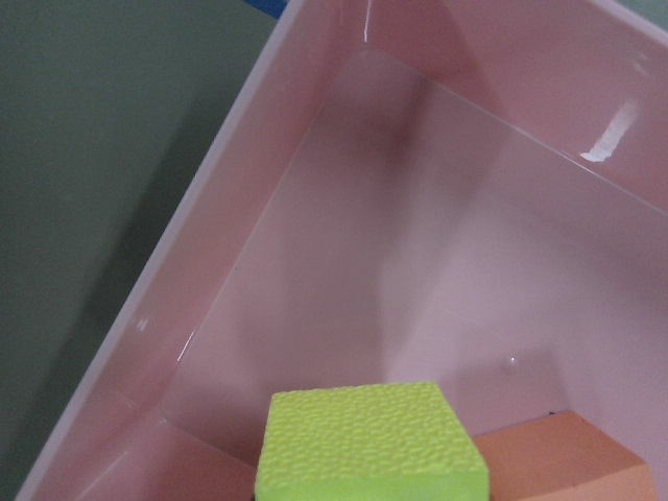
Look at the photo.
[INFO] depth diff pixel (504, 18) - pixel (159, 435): -6.0 cm
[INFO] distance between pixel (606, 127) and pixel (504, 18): 7.4 cm
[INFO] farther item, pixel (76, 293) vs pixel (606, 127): pixel (76, 293)
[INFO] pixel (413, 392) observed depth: 16.6 cm
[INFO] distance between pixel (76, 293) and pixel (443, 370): 19.4 cm
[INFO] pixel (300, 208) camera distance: 25.1 cm
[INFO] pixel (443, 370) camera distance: 25.4 cm
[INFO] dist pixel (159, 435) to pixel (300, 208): 13.5 cm
